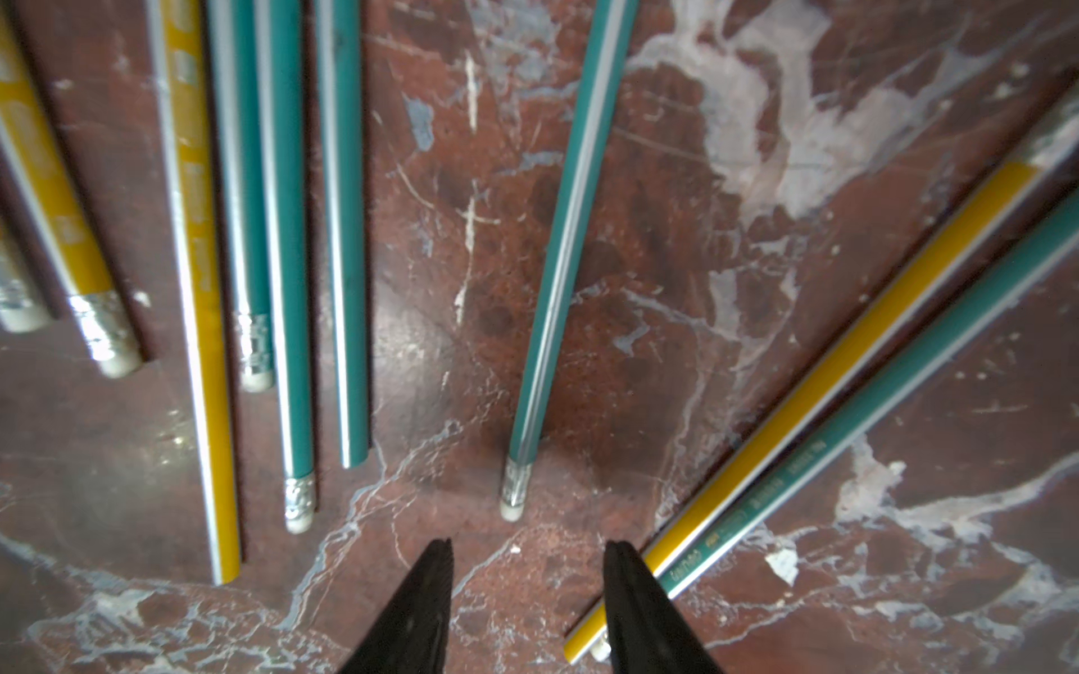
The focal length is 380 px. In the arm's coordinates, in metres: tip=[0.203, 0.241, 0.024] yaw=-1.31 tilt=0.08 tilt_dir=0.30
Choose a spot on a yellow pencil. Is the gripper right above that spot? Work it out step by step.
Yellow pencil: at (219, 473)
Going straight down, the gripper lands at: (530, 504)
Offset right in the image ≈ -0.084 m
Offset up in the image ≈ 0.012 m
Image right, in the arm's axes = (cos(yaw), sin(yaw)) = (cos(-1.31), sin(-1.31)) = (0.258, -0.966)
Image up, in the arm's axes = (-sin(yaw), cos(yaw)) = (0.966, 0.258)
Move = offset right × image right + offset up × image up = -0.084 × (0.258, -0.966) + 0.012 × (0.966, 0.258) = (-0.010, 0.084) m
New position = tip + move = (0.203, 0.241) + (-0.010, 0.084) = (0.193, 0.325) m
Length of the move = √((-0.010)² + 0.084²) = 0.085 m
Lined up (within 0.02 m)? 0.085 ≥ 0.02, so no
